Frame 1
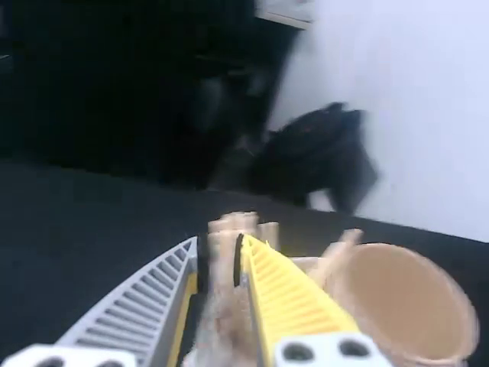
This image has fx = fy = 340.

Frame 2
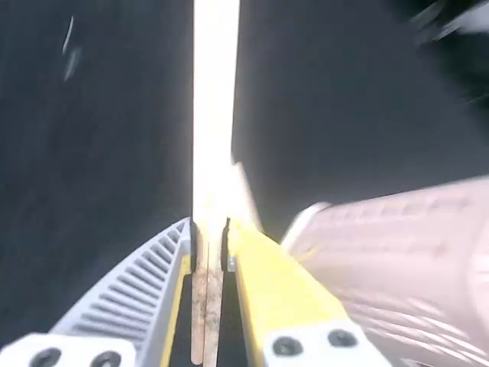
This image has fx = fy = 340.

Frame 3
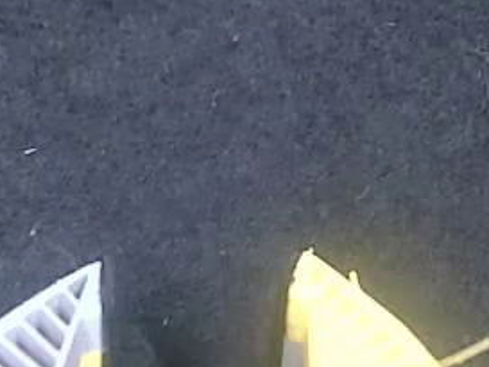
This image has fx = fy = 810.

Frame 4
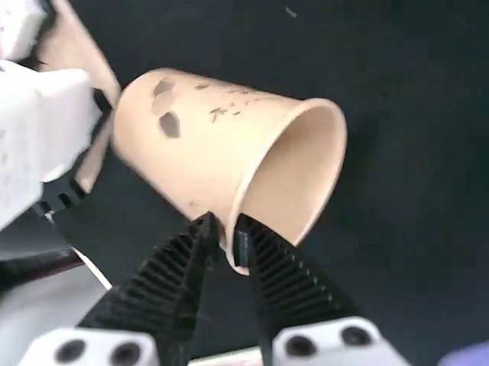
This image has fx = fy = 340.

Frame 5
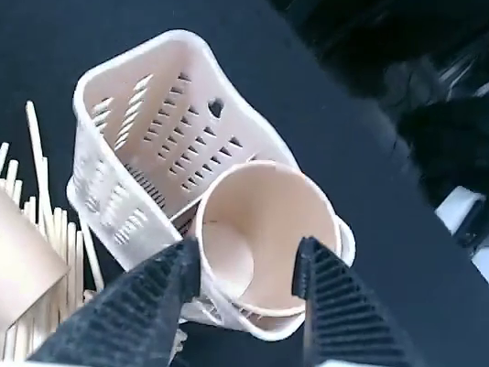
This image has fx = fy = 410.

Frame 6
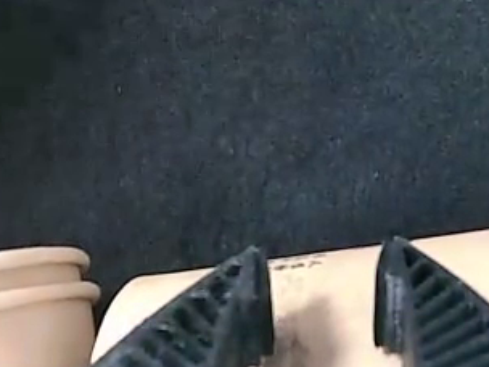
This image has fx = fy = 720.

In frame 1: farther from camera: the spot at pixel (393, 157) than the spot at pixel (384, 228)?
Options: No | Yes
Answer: Yes
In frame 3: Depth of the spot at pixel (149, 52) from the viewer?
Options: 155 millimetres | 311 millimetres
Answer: 155 millimetres
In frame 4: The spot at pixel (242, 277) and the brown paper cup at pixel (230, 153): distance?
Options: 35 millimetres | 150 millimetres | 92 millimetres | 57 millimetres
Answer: 150 millimetres
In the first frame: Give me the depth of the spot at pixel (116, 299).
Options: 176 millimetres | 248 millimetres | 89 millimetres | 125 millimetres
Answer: 89 millimetres
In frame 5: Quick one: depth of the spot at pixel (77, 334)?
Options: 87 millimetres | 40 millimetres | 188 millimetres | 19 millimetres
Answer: 87 millimetres
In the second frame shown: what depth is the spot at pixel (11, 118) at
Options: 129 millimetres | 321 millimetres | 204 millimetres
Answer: 204 millimetres
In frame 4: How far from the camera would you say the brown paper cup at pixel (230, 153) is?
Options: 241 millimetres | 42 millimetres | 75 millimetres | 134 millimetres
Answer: 134 millimetres
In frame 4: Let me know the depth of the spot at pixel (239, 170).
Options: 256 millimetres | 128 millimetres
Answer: 128 millimetres
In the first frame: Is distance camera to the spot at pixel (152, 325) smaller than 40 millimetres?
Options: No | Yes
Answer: No
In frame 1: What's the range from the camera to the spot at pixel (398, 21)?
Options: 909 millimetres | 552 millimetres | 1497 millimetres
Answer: 909 millimetres
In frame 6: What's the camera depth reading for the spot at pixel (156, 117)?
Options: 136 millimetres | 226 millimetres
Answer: 226 millimetres
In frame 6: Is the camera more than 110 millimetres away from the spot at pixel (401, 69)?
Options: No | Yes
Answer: Yes
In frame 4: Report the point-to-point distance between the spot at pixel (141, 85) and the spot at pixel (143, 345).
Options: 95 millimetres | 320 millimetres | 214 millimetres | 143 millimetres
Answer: 143 millimetres
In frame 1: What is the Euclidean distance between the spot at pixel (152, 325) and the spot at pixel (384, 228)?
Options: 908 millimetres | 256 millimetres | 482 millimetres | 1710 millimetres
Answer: 482 millimetres
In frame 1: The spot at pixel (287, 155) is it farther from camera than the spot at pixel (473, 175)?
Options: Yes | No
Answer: Yes
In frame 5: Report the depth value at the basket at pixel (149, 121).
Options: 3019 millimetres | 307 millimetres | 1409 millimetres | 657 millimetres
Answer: 307 millimetres
